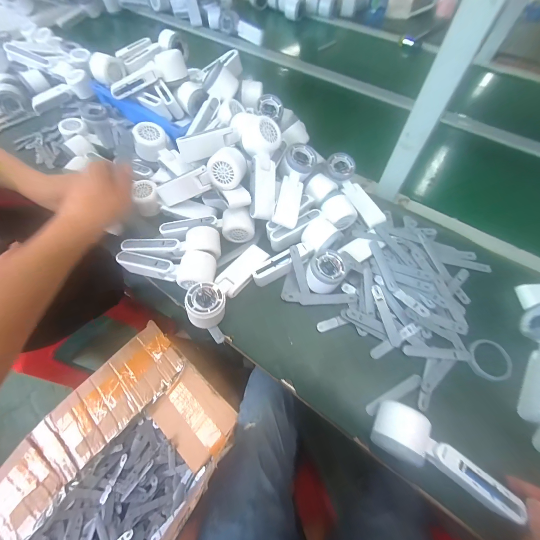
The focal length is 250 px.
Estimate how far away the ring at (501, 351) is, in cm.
37.8
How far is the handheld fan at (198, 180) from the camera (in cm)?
45.7
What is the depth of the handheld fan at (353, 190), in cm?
50.0
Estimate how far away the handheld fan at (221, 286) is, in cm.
41.1
